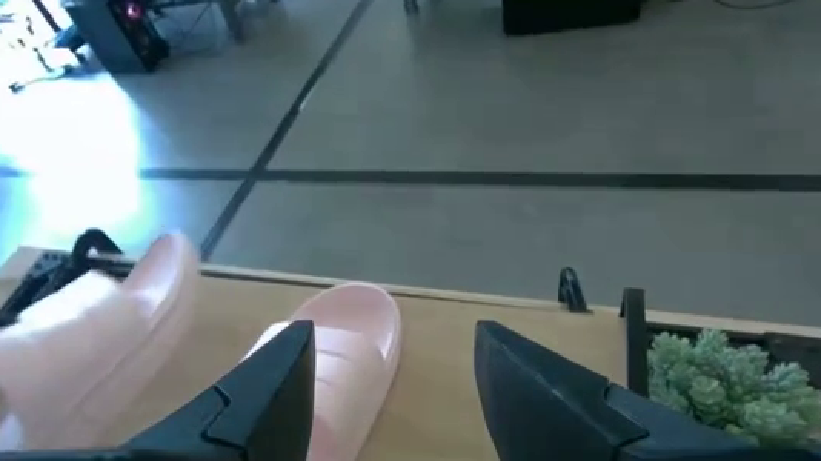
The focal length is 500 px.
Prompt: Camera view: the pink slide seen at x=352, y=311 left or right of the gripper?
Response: left

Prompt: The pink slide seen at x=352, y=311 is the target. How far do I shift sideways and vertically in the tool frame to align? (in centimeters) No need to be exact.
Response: left: 2, down: 12

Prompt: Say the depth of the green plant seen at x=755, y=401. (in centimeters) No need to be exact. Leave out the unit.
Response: 31

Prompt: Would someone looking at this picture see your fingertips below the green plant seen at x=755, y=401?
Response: no

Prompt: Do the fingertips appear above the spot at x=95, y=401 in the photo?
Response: yes

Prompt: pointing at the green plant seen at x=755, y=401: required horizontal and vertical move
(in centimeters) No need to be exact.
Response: right: 23, down: 13

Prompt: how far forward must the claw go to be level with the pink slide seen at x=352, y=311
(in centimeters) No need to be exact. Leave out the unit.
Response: 25

